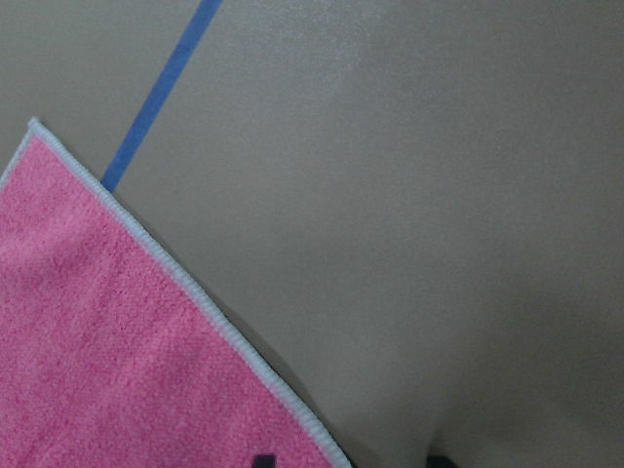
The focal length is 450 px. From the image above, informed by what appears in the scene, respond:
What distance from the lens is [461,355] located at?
5.80 inches

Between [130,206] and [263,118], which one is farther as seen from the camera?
[130,206]

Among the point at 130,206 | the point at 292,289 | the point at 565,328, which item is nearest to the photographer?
the point at 565,328

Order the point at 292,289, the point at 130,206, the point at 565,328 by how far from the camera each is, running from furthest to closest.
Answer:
the point at 130,206
the point at 292,289
the point at 565,328

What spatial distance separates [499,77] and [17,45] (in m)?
0.253

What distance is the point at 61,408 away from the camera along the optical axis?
0.696 feet

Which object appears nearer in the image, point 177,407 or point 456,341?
point 456,341

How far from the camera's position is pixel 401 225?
0.519 feet

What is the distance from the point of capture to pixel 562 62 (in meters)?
0.142

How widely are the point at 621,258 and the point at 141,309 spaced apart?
18.0 centimetres

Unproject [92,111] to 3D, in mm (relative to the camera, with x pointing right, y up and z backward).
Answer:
(-109, 60, -222)

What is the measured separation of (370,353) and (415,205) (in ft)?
0.179

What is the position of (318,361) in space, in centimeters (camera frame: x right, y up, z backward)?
(0.2, -4.8, -16.6)

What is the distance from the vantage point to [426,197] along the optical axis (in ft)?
0.511

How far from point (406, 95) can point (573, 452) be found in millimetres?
126

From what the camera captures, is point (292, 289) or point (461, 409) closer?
point (461, 409)

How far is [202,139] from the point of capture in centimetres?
19.4

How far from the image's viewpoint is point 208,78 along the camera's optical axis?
19.6 cm

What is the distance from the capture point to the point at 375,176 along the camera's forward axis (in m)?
0.163

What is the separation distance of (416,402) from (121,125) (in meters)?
0.177

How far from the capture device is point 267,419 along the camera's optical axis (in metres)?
0.169

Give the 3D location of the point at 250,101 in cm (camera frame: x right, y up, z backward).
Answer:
(-2.6, 5.4, -18.6)

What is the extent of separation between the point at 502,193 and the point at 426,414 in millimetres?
77
